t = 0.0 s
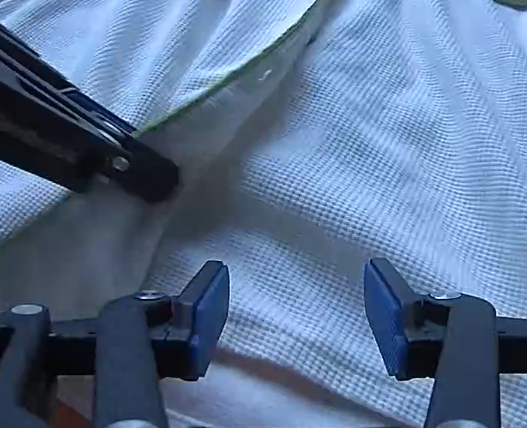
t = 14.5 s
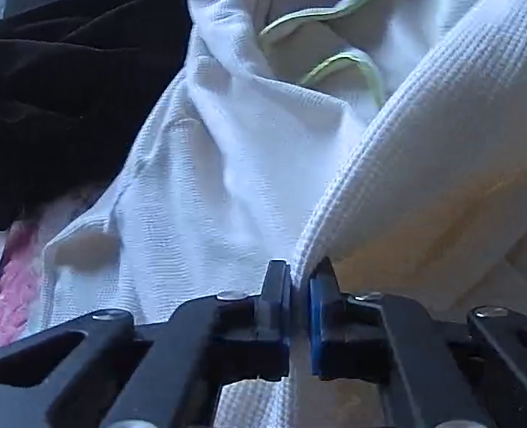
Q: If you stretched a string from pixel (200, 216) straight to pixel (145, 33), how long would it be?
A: 183 mm.
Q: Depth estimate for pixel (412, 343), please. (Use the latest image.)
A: 82 mm.
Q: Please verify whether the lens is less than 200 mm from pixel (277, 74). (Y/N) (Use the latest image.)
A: N.
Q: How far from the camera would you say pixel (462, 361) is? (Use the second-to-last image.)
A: 74 mm.
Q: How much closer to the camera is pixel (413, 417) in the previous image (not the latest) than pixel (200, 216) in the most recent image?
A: 114 mm.
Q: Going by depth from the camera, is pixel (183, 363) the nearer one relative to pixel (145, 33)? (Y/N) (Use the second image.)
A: Y.
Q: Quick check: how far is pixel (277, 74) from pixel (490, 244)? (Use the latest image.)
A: 180 mm.
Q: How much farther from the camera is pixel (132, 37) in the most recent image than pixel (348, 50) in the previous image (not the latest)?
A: 106 mm.
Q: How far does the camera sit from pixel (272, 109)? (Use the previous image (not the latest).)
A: 259 mm.
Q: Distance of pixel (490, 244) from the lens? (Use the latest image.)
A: 163 mm.
